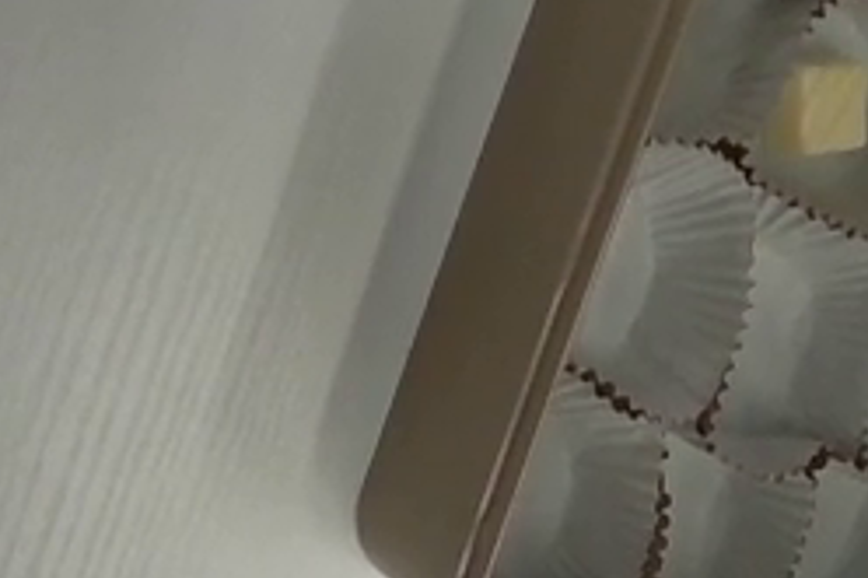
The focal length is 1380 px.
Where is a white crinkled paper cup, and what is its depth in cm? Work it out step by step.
Location: (666, 299)
Endpoints: (630, 403), (722, 157)
Apparent span = sqrt((722 - 630)^2 + (403 - 157)^2) = 263 px
Actual span ≈ 6.5 cm
Distance from the camera = focal length * actual span / apparent span = 1380 * 6.5 / 263 = 34.1 cm
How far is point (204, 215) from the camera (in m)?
0.303
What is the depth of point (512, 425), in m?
0.300
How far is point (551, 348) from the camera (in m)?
0.297
